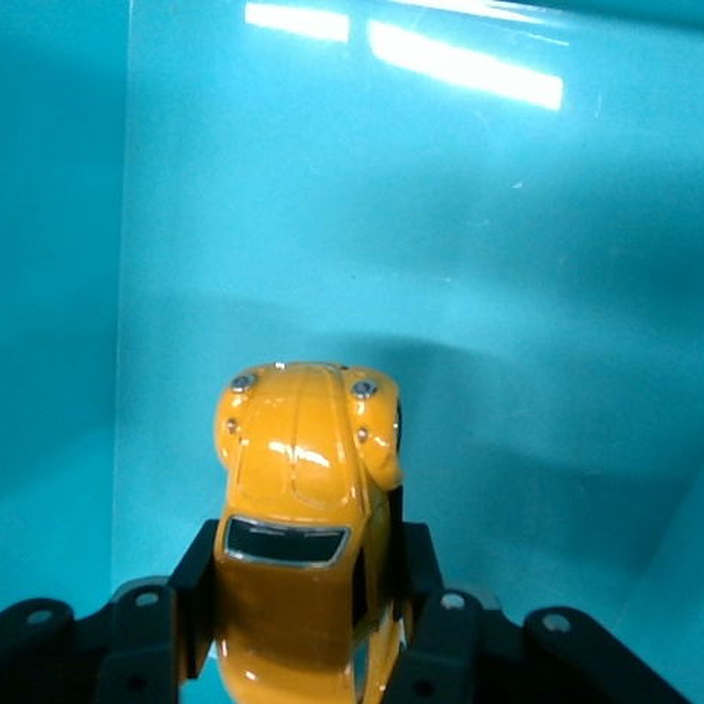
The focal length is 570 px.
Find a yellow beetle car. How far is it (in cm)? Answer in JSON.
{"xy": [308, 433], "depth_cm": 13.2}
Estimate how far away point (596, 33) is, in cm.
15.7
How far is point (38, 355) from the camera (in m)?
0.196
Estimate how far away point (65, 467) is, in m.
0.224
